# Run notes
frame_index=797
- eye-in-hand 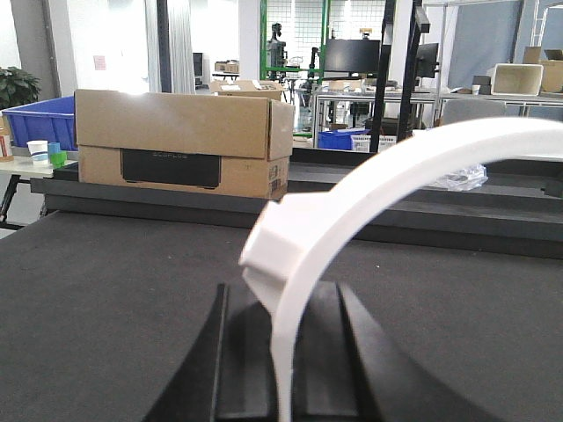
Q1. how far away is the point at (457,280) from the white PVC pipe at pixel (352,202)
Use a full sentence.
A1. The straight-line distance between the white PVC pipe at pixel (352,202) and the point at (457,280) is 76.2 centimeters.

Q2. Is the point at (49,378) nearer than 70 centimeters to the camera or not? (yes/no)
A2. yes

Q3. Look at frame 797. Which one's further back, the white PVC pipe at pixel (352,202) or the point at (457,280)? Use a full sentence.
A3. Of the white PVC pipe at pixel (352,202) and the point at (457,280), the one sitting further away is the point at (457,280).

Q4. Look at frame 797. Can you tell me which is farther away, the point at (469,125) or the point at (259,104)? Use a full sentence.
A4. From the camera's viewpoint, the farther of the point at (469,125) and the point at (259,104) is the point at (259,104).

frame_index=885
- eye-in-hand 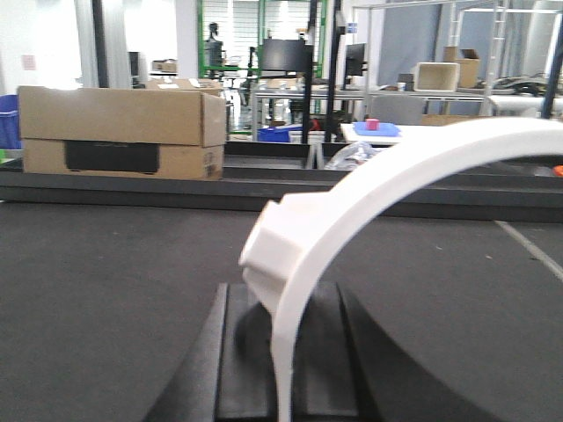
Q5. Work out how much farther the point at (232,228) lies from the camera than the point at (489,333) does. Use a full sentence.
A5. The point at (232,228) sits deeper in the scene than the point at (489,333), by 34.0 centimeters.

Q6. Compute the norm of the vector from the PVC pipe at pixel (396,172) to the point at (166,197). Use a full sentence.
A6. The distance of the PVC pipe at pixel (396,172) from the point at (166,197) is about 103.2 centimeters.

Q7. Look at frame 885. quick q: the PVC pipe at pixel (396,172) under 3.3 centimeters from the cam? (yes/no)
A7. no

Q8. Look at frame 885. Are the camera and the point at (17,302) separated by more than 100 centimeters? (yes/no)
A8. no

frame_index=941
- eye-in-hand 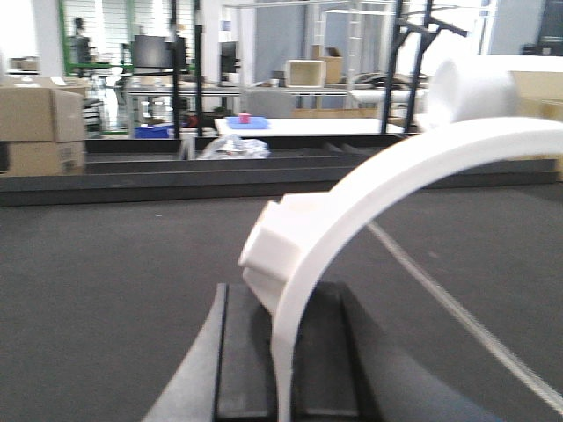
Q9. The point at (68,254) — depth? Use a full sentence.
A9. From where the picture was taken, the point at (68,254) is about 85.3 centimeters away.

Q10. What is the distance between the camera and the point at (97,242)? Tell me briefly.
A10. The point at (97,242) is at a depth of 90.6 centimeters.

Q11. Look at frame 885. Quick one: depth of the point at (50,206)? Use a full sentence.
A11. As far as I can tell, the point at (50,206) is 109.3 centimeters from the camera.

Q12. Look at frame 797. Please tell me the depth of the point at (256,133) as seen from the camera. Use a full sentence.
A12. The point at (256,133) lies at roughly 92.0 centimeters from the camera.

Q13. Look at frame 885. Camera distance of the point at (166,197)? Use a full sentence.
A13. The point at (166,197) has a depth from the camera of 107.1 centimeters.

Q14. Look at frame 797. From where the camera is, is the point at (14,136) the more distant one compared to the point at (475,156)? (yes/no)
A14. yes

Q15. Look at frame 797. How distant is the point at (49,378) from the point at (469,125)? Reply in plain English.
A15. Straight-line distance, the point at (469,125) to the point at (49,378): 59.3 centimeters.

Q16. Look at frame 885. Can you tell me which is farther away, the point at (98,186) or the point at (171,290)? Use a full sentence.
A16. Out of the point at (98,186) and the point at (171,290), the one further from the camera is the point at (98,186).

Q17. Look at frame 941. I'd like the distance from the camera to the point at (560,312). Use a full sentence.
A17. The camera is separated from the point at (560,312) by 70.6 centimeters.

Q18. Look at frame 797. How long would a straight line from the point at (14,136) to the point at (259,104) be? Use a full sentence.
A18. A string stretched from the point at (14,136) to the point at (259,104) would measure 121.8 centimeters.

